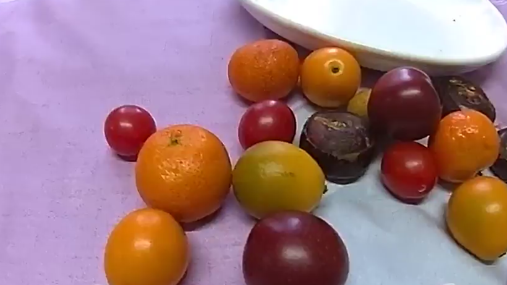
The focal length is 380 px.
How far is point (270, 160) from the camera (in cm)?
16.4
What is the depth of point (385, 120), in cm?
18.4
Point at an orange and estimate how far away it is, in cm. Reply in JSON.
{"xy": [183, 164], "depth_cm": 15.9}
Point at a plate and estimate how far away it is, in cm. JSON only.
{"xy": [383, 5], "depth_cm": 32.4}
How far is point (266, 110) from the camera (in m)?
0.193
